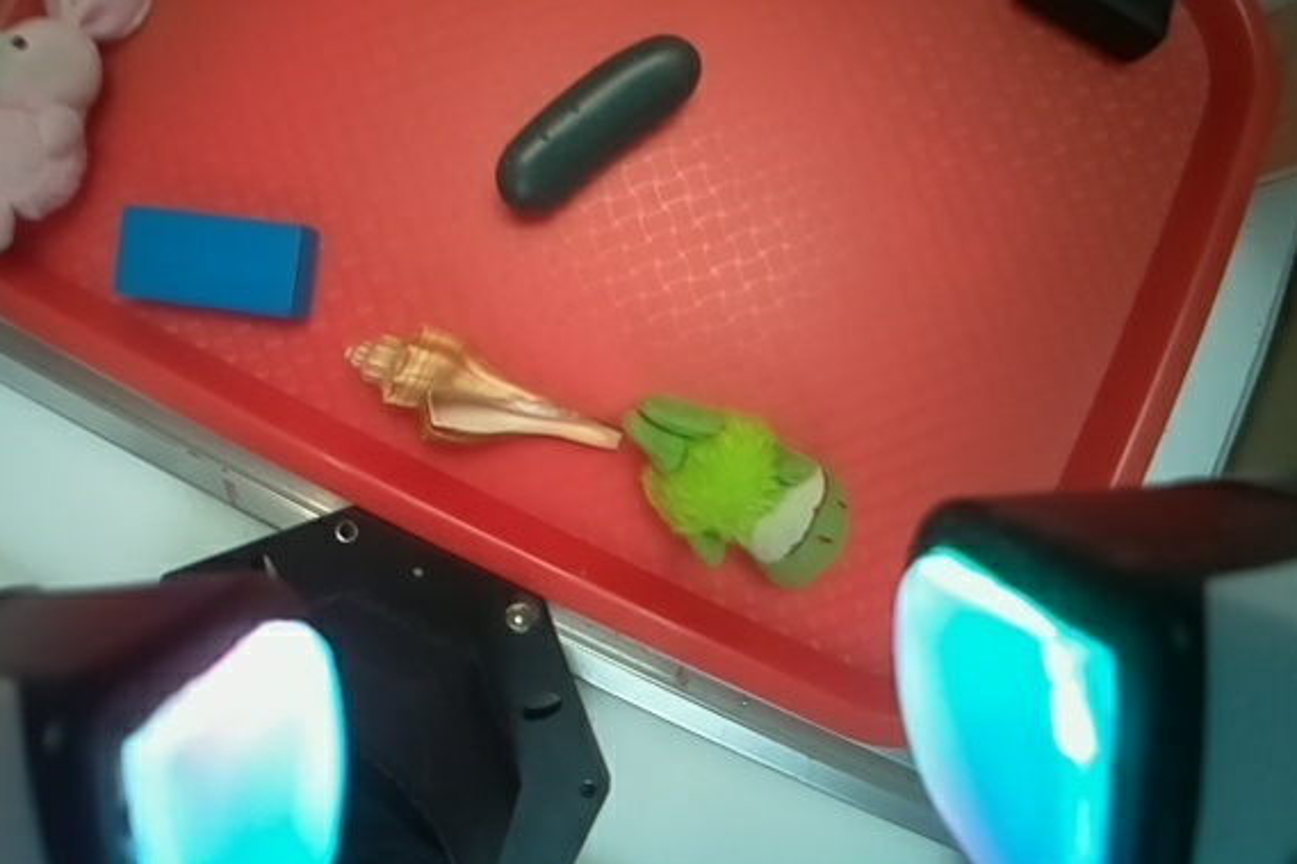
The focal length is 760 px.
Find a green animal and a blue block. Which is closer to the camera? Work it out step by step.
Green animal: pixel (741, 484), depth: about 20.2 cm
Blue block: pixel (215, 261), depth: about 22.6 cm
Comparison: 20.2 < 22.6
Closer to the camera: green animal
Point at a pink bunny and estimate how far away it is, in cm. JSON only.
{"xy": [21, 106], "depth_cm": 21.9}
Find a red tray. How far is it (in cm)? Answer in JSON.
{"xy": [1200, 254], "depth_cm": 23.3}
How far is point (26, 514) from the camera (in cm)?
24.2
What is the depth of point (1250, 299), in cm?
25.1
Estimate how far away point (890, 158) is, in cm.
24.6
